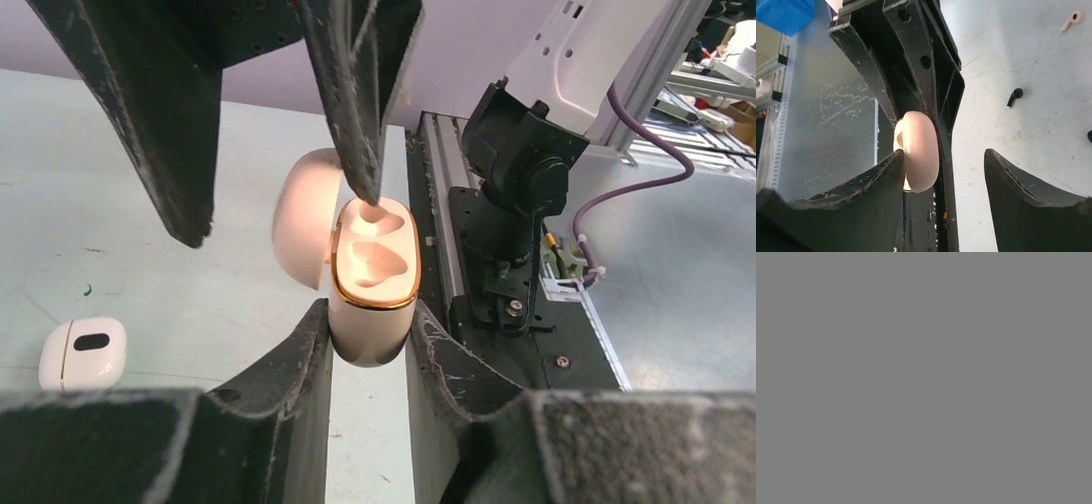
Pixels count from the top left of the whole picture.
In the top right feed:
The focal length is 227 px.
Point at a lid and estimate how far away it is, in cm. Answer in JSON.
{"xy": [919, 152], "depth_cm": 14.5}
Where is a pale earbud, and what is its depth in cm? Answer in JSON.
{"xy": [1069, 21], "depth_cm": 30.8}
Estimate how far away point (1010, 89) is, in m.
0.335
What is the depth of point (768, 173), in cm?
60.6
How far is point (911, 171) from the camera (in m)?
0.145
